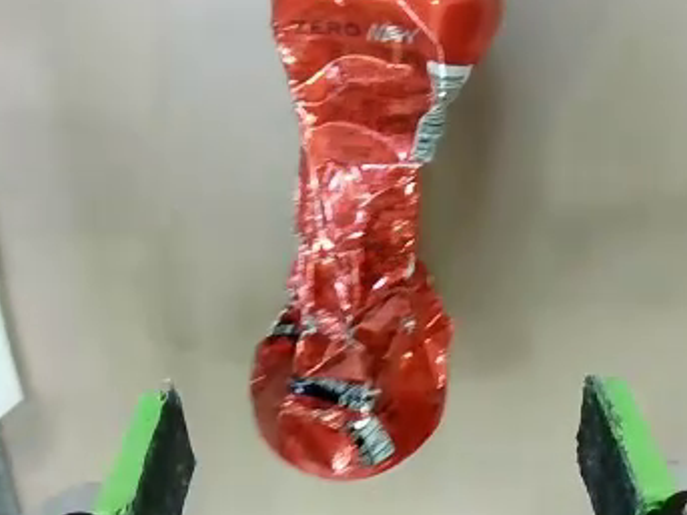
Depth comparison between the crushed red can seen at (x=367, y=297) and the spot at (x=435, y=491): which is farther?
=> I think the spot at (x=435, y=491).
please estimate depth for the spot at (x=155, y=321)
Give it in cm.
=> It's about 21.4 centimeters away.
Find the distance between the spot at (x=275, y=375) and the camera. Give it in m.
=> 0.174 meters from the camera.
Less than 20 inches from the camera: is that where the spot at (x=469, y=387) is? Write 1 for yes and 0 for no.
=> 1
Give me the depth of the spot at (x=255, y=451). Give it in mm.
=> Somewhere near 230 millimeters.
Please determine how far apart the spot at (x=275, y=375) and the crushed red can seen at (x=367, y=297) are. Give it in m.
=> Around 0.035 meters.
